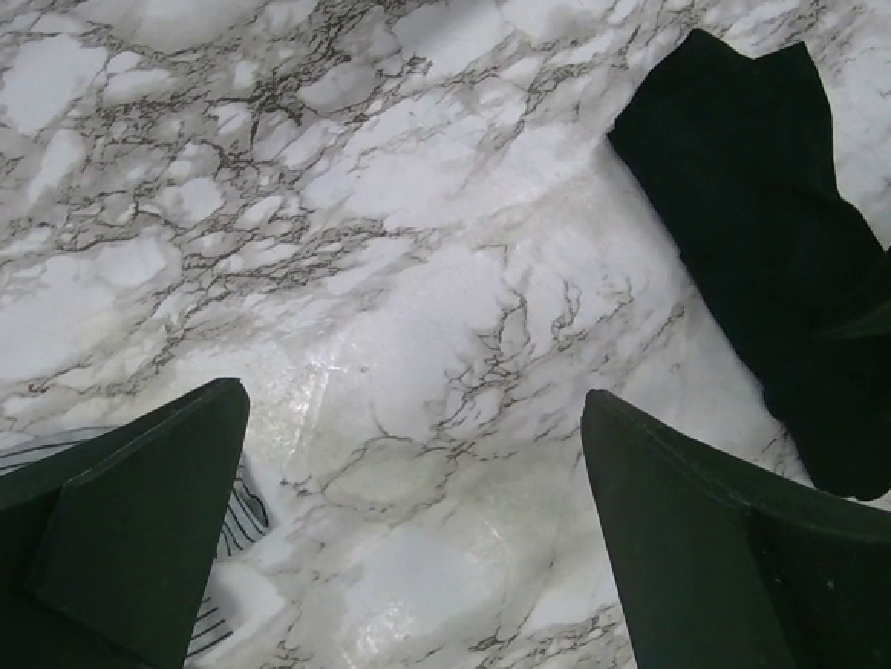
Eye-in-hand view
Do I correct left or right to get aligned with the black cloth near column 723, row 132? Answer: I'd say right.
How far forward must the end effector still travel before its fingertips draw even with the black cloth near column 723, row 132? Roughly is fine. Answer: Close to 0.17 metres.
